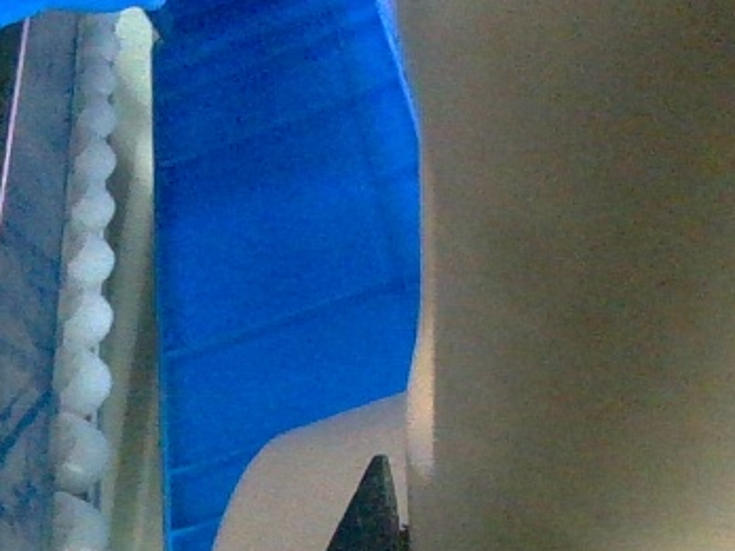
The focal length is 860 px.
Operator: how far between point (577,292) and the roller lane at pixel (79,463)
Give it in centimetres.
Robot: 33.7 cm
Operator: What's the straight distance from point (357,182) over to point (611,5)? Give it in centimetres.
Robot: 41.6 cm
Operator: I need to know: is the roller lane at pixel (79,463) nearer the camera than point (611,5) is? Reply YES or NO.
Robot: NO
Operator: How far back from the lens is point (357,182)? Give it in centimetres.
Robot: 45.2 cm
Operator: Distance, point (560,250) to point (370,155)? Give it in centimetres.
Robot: 42.2 cm
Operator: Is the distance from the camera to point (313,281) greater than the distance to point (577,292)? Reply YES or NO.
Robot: YES
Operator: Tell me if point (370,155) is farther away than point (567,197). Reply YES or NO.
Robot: YES
